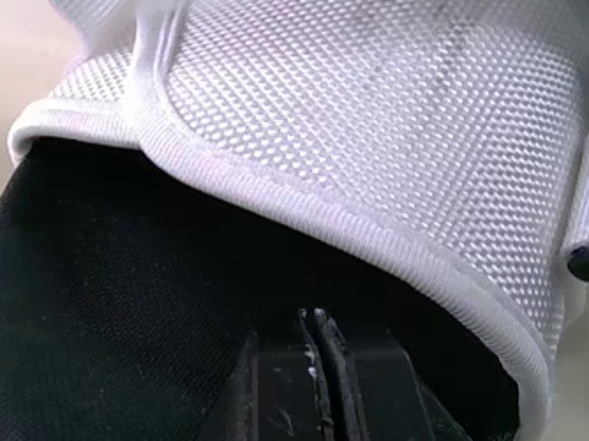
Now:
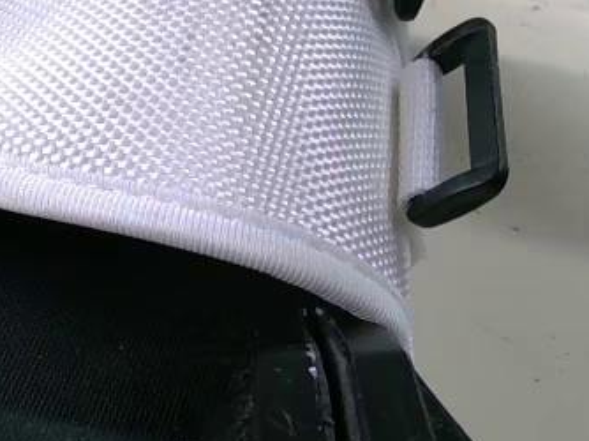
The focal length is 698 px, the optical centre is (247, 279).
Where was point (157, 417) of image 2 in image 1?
out of view
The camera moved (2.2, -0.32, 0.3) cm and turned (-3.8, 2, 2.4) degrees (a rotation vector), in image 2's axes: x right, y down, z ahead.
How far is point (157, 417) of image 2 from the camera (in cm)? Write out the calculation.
In image 1: out of view, so can't triangulate
Estimated depth ≈ 9.8 cm
